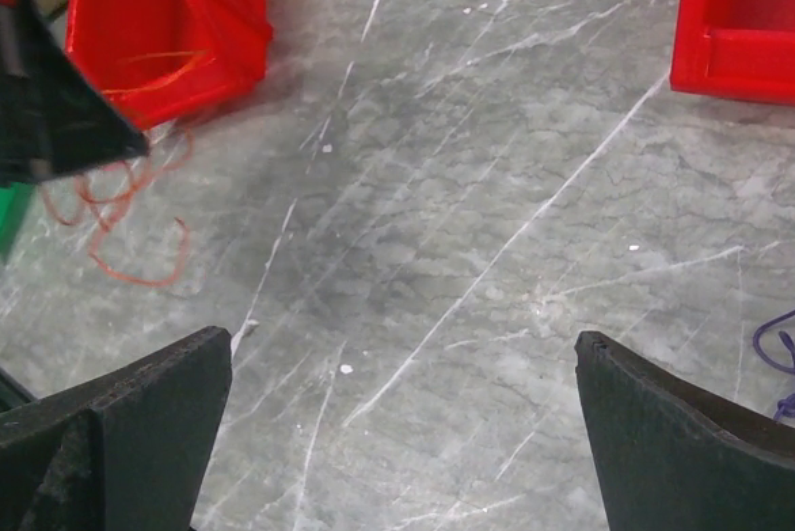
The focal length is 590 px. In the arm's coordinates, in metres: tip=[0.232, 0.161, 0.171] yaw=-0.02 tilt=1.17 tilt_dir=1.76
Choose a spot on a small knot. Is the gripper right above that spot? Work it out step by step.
Small knot: pixel (790, 408)
Where the gripper would land: (558, 378)
Error right in the image ≈ 0.097 m
Error up in the image ≈ -0.015 m
Image right, in the arm's axes = (cos(yaw), sin(yaw)) = (cos(-0.02), sin(-0.02)) = (1.000, -0.020)
Image up, in the arm's axes = (-sin(yaw), cos(yaw)) = (0.020, 1.000)
Move = error right × image right + error up × image up = 0.097 × (1.000, -0.020) + (-0.015) × (0.020, 1.000) = (0.097, -0.017) m
Target = tip + move = (0.232, 0.161) + (0.097, -0.017) = (0.329, 0.144) m
Distance to move = √(0.097² + (-0.017)²) = 0.098 m
Lined up (within 0.02 m)? 0.098 ≥ 0.02, so no
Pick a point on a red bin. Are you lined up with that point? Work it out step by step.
Red bin: pixel (170, 31)
Where the gripper would land: (558, 378)
Error right in the image ≈ -0.298 m
Error up in the image ≈ 0.284 m
Image right, in the arm's axes = (cos(yaw), sin(yaw)) = (cos(-0.02), sin(-0.02)) = (1.000, -0.020)
Image up, in the arm's axes = (-sin(yaw), cos(yaw)) = (0.020, 1.000)
Move = error right × image right + error up × image up = -0.298 × (1.000, -0.020) + 0.284 × (0.020, 1.000) = (-0.292, 0.290) m
Target = tip + move = (0.232, 0.161) + (-0.292, 0.290) = (-0.060, 0.451) m
Distance to move = √((-0.292)² + 0.290²) = 0.412 m
Lined up (within 0.02 m)? 0.412 ≥ 0.02, so no
